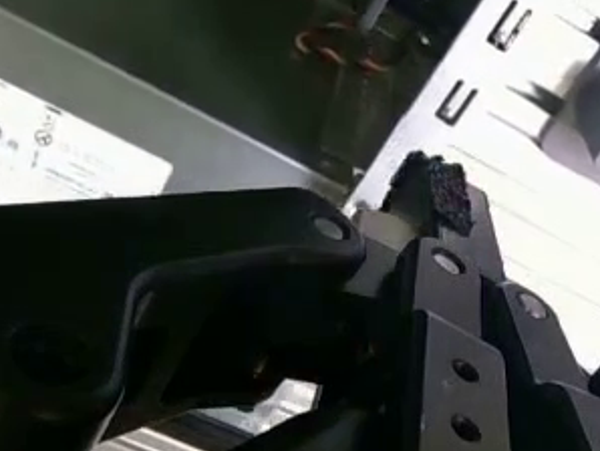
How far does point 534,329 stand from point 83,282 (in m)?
0.064

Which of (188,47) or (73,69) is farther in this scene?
(188,47)

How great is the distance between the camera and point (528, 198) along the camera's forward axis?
1.272 feet

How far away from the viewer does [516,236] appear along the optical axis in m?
0.400

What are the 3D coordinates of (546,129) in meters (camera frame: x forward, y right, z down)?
(0.367, 0.117, -0.045)

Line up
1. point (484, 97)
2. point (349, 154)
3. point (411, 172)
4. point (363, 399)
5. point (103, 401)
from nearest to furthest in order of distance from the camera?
point (103, 401)
point (363, 399)
point (411, 172)
point (484, 97)
point (349, 154)

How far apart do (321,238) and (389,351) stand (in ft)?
0.062

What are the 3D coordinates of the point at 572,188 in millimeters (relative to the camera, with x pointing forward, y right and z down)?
(381, 135, -18)

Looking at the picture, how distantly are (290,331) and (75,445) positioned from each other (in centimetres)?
4.3

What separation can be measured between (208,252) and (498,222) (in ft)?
1.056

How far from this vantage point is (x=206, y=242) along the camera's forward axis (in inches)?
3.78

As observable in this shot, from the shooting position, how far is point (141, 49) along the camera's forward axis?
229 millimetres

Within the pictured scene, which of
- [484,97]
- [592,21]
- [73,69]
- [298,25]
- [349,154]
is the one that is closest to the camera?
[484,97]

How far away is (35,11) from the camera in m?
0.217

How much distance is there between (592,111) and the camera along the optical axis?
0.345 meters

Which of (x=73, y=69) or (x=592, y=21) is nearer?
(x=73, y=69)

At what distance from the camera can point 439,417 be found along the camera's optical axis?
0.261 ft

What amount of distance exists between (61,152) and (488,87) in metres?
0.117

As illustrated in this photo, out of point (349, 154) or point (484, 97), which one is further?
point (349, 154)

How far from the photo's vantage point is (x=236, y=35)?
0.270 meters

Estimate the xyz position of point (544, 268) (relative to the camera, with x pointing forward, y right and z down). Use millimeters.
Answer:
(408, 129, 23)

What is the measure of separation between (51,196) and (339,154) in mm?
82

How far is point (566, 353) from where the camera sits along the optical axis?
11.1 centimetres
